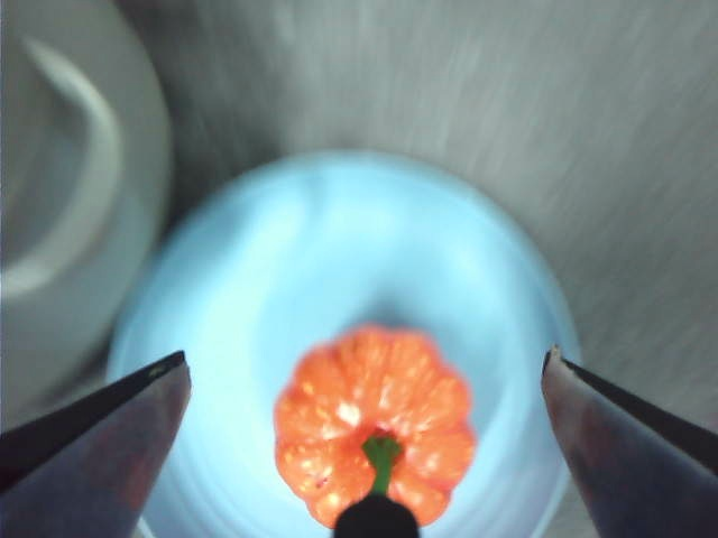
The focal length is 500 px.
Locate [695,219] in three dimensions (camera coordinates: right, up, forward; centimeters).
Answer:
(16.4, 2.4, 25.5)

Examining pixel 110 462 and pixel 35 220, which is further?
pixel 35 220

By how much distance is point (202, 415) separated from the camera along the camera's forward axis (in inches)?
9.47

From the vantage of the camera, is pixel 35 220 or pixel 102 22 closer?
pixel 35 220

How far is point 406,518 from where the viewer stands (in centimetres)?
7.8

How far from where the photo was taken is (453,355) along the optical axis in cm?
24.3

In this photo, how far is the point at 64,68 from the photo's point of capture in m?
0.14

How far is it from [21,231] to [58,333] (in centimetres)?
6.2

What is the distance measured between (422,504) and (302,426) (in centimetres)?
5.0

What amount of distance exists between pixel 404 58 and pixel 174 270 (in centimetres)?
16.5

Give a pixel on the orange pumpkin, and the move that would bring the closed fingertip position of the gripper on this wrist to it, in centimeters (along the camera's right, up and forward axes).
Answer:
(373, 438), offset (0.2, -3.6, 4.8)

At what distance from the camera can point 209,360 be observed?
0.24 meters

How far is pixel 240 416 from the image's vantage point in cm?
24.1

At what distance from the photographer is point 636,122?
0.875ft

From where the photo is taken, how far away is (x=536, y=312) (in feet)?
0.76

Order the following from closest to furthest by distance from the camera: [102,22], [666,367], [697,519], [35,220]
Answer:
[697,519], [35,220], [102,22], [666,367]

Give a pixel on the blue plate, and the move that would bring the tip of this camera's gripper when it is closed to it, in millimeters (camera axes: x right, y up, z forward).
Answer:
(338, 258), offset (-15, 31, 120)

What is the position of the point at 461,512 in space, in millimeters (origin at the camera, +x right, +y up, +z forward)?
(42, -110, 228)
